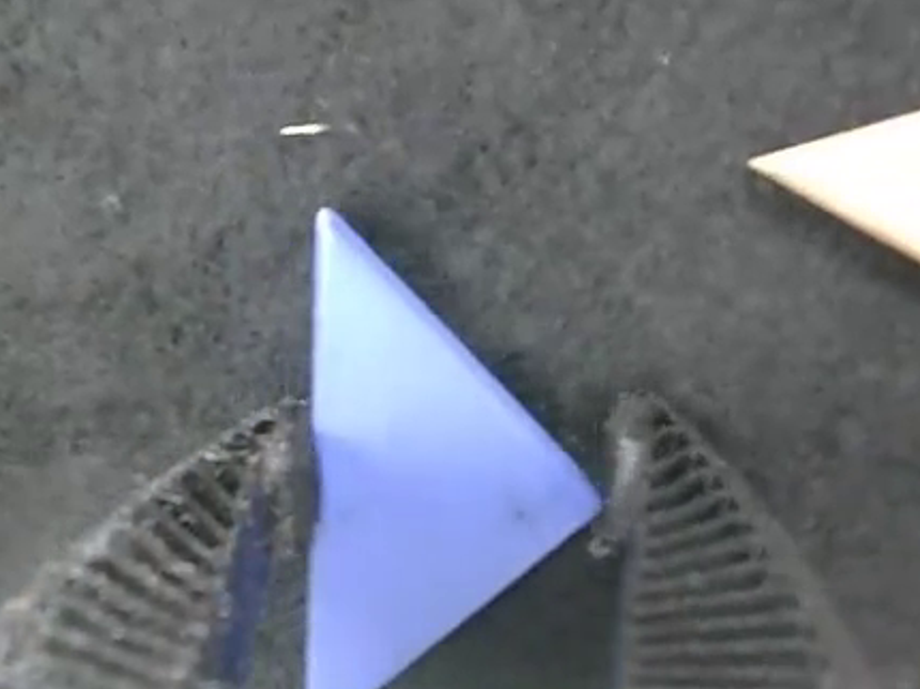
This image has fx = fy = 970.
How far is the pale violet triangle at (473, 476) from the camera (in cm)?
11.9
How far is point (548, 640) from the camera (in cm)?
13.0
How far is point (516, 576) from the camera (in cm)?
11.8
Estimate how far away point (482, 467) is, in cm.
11.8
